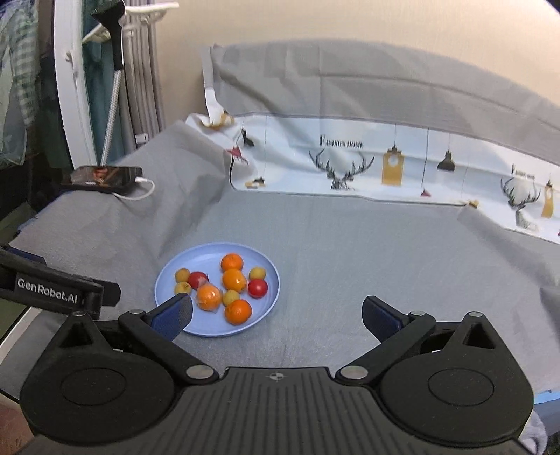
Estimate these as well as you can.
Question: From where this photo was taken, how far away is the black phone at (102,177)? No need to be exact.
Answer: Looks like 385 millimeters.

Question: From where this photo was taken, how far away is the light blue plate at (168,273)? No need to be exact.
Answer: Looks like 415 millimeters.

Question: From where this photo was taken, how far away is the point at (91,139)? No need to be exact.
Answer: Looks like 849 millimeters.

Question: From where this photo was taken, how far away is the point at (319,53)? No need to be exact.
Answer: Looks like 616 millimeters.

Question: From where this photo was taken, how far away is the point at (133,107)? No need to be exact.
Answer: Looks like 806 millimeters.

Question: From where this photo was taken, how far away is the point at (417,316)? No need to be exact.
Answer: Looks like 87 millimeters.

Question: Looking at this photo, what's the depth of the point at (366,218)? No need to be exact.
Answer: Maybe 586 millimeters.

